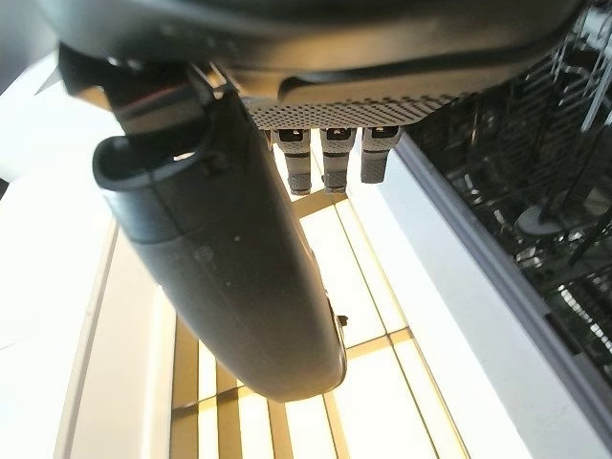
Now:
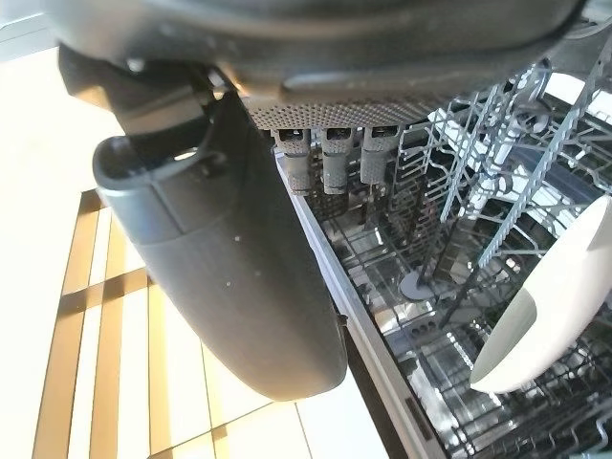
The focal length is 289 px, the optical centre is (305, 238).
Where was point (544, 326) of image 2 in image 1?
out of view
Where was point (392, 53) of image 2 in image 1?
on the gripper
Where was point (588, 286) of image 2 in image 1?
out of view
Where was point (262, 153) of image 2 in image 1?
on the gripper
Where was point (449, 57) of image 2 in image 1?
on the gripper
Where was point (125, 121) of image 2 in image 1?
on the gripper
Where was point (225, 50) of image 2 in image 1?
on the gripper
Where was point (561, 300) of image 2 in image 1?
out of view
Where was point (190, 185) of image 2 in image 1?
on the gripper
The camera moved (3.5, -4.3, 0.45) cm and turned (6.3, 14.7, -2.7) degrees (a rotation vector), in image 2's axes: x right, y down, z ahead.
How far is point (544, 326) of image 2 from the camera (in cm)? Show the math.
Same point in image 1: out of view, so can't triangulate
Depth ≈ 21.5 cm
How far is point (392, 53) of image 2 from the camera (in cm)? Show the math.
Same point in image 1: it moves with the camera, so can't triangulate
Depth ≈ 4.6 cm
